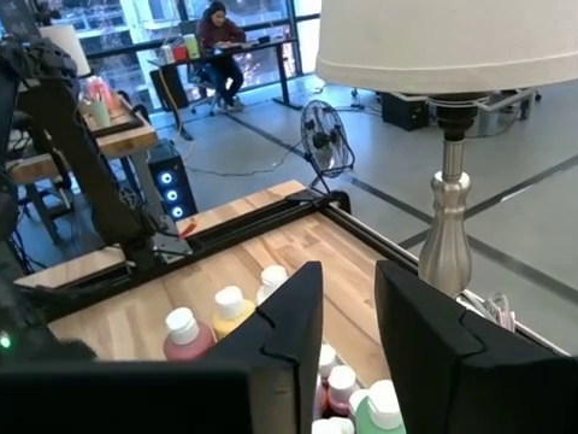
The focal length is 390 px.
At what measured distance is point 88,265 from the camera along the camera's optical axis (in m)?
0.806

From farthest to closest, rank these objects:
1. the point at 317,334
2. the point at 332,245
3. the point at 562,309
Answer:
1. the point at 562,309
2. the point at 332,245
3. the point at 317,334

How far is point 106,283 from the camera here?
0.722 metres

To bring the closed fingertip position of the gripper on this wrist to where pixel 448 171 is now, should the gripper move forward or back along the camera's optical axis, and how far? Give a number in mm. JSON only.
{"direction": "forward", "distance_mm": 269}

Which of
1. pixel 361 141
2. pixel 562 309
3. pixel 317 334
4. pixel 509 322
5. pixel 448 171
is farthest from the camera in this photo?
pixel 361 141

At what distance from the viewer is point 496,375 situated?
0.158ft

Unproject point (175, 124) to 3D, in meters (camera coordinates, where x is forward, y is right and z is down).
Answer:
(4.579, -1.289, -1.057)

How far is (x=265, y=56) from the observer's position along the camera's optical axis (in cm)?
488.4

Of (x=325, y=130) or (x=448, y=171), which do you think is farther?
(x=325, y=130)

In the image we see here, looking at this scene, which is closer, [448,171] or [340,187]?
[448,171]

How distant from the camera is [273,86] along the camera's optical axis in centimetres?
507.8

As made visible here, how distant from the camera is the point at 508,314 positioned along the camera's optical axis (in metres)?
0.478

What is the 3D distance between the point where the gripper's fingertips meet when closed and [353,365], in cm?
44.4

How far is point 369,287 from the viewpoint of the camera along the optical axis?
0.632 metres

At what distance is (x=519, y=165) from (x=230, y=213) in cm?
258.9

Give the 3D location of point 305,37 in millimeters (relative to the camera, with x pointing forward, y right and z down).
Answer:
(5012, 219, -2310)

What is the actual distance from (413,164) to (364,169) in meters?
0.387

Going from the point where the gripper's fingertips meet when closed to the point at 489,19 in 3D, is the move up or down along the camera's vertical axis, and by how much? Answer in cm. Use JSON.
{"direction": "up", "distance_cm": 13.1}

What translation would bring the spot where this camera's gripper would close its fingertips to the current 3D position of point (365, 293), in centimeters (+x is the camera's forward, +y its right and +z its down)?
(51.2, 10.4, 10.5)

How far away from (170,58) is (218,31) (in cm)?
61.1

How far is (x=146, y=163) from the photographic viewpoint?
1.712 metres

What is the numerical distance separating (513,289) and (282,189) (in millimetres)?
1350

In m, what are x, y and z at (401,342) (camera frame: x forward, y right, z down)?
(0.082, 0.024, 0.027)

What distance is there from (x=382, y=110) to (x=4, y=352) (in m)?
3.994

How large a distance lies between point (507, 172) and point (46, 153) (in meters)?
2.702

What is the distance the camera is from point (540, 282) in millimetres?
1726

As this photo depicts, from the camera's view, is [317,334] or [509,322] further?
[509,322]
